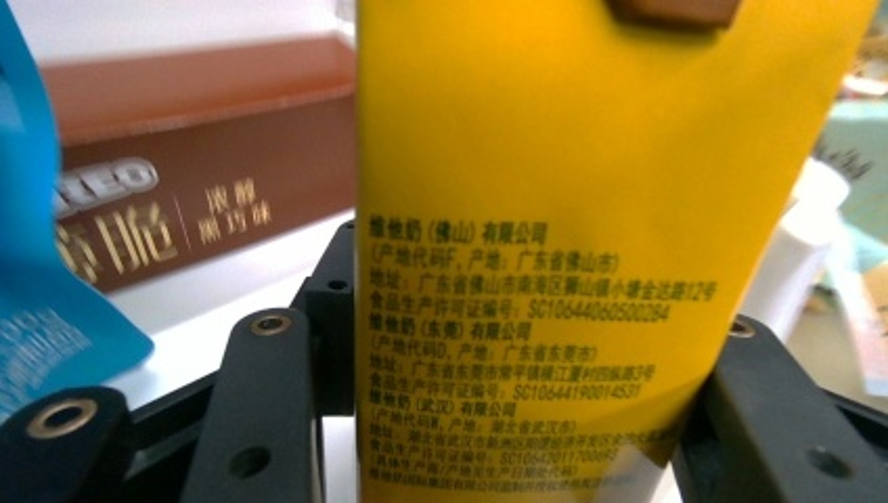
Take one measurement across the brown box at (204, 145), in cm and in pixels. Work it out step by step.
Real size ≈ 6.9 cm
Opposite edges: (195, 53), (216, 255)
Size in the image = √((216 - 195)² + (255 - 53)²) = 203 px
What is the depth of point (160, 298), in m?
0.144
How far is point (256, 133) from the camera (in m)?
0.140
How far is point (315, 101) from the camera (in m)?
0.148
